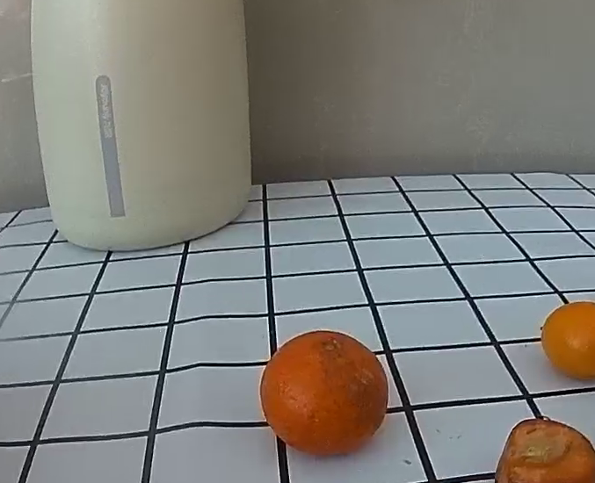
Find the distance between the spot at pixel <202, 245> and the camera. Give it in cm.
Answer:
Somewhere near 37.8 cm.
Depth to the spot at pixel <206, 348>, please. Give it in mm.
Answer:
I'd estimate 276 mm.
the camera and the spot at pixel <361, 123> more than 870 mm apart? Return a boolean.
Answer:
false
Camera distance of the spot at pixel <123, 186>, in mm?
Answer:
Maybe 355 mm.
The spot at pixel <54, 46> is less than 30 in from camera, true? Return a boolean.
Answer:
true
